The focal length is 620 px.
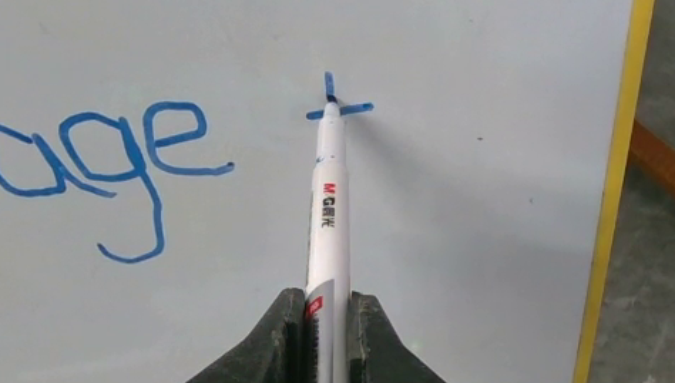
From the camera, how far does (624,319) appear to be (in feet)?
1.101

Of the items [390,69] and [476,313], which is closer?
[390,69]

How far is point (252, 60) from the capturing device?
0.611 ft

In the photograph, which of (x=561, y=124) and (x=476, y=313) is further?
(x=476, y=313)

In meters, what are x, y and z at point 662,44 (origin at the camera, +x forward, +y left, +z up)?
(0.384, -0.203, 0.091)

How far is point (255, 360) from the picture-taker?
0.331 feet

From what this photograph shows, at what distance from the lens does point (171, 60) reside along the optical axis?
18.5cm

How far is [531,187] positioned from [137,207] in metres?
0.136

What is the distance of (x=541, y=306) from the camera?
0.811 ft

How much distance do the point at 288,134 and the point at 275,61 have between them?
24mm

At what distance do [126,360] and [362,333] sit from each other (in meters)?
0.176

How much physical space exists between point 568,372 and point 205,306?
0.163 metres

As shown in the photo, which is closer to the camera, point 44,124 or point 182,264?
point 44,124

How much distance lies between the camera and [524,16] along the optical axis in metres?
0.181

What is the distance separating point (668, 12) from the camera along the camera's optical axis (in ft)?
1.279

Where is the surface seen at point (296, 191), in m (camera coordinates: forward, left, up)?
(0.212, 0.014, 0.000)

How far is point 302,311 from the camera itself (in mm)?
134

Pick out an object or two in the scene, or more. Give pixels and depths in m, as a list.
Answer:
- marker [326, 248]: 0.143 m
